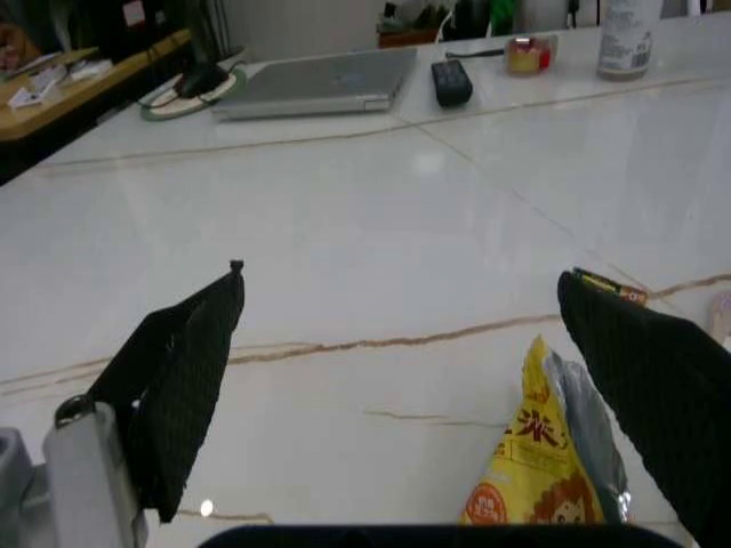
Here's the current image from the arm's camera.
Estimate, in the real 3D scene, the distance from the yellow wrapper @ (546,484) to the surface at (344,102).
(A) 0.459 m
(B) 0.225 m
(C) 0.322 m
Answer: (A) 0.459 m
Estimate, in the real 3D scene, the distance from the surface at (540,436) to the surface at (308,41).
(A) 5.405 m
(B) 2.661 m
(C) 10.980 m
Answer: (B) 2.661 m
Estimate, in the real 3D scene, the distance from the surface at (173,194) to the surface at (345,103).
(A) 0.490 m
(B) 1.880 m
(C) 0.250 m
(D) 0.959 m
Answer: (C) 0.250 m
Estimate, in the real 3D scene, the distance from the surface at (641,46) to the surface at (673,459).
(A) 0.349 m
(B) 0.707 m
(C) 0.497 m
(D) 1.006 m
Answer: (C) 0.497 m
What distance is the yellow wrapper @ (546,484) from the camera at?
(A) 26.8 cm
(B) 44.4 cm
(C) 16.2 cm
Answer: (C) 16.2 cm
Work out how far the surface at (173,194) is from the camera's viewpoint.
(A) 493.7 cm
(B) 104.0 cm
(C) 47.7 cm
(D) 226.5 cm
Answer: (C) 47.7 cm
